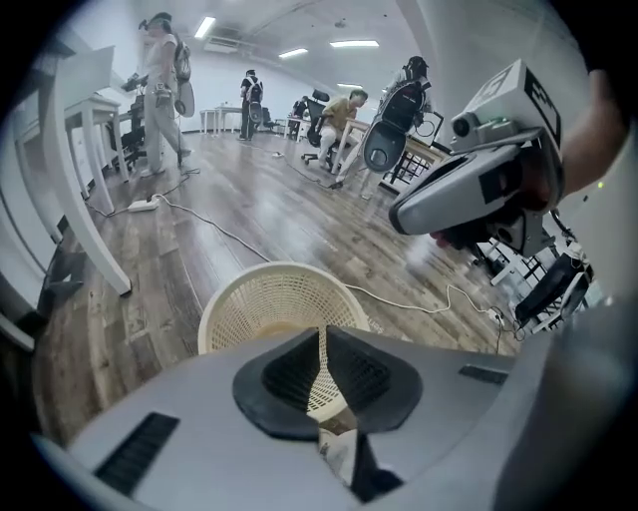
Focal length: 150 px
Question: depth from camera for the spot at (231, 308)
Answer: 24.5 cm.

Question: How far off is the spot at (194, 328) from whoever took this picture?
Answer: 35.5 cm.

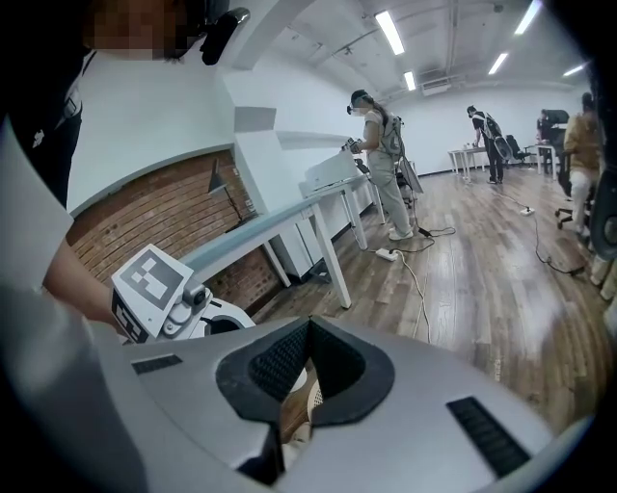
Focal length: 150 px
Question: depth from camera for the spot at (395, 287)
Answer: 92.1 cm.

Question: How far off is the spot at (270, 278) from whoever took this picture?
Answer: 137.7 cm.

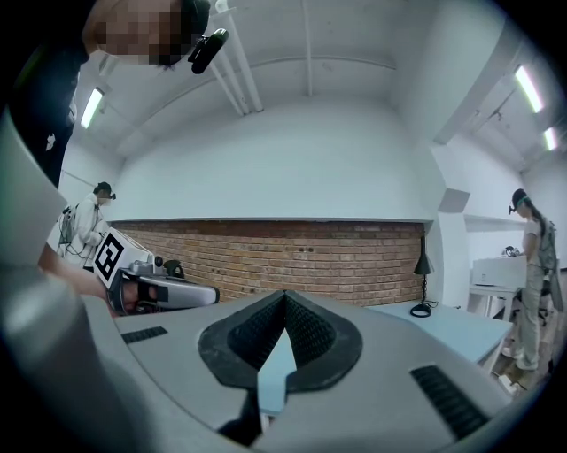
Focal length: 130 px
Question: depth from camera for the spot at (330, 207)
Answer: 93.7 cm.

Question: How far off is the spot at (185, 204) from whoever took this picture?
Answer: 116.4 cm.

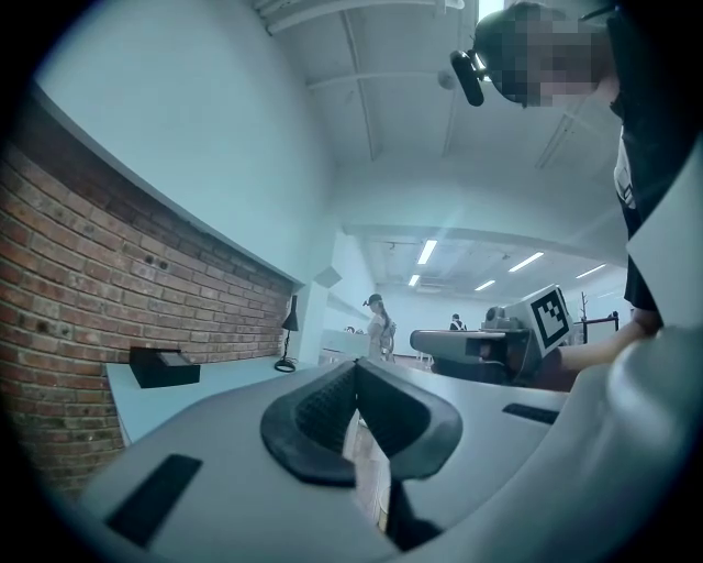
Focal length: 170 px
Question: depth from camera for the spot at (256, 139)
Answer: 73.1 cm.

Question: How far off is the spot at (276, 253) from whoever took this picture?
Answer: 108.9 cm.

